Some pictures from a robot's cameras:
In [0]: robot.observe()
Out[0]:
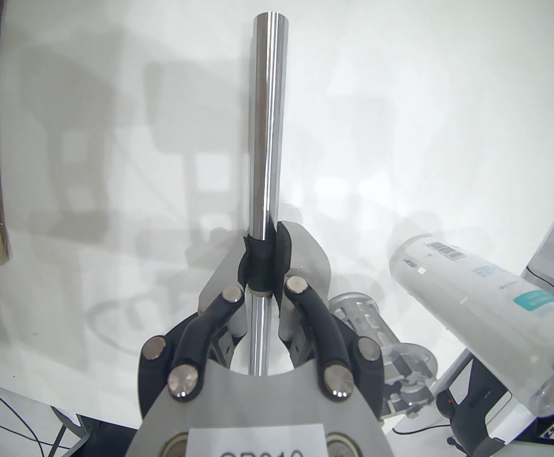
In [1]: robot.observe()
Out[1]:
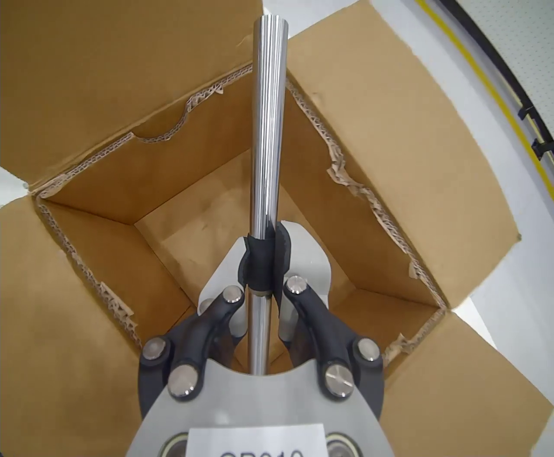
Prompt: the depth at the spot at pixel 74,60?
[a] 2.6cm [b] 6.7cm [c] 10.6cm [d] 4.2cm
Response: [c]

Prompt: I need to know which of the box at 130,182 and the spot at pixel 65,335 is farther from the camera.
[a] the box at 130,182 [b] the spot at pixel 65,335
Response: [a]

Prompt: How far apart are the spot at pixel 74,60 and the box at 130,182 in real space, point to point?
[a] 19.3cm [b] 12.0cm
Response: [b]

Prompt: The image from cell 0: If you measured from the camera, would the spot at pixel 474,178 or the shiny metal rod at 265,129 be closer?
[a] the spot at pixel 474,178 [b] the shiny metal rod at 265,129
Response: [b]

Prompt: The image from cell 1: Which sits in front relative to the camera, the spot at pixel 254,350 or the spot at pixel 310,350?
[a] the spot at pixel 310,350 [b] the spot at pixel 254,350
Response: [a]

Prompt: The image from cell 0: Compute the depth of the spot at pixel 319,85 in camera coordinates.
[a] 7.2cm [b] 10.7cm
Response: [b]

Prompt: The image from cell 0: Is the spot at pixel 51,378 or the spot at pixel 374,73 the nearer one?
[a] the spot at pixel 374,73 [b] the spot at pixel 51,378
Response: [a]

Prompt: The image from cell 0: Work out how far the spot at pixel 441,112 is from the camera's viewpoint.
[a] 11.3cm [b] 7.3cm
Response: [a]

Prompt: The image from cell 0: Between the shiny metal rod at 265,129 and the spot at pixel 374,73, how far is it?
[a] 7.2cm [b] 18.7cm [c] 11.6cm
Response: [a]

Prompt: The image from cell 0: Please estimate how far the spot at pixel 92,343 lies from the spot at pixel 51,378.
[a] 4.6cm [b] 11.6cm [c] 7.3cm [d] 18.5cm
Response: [c]

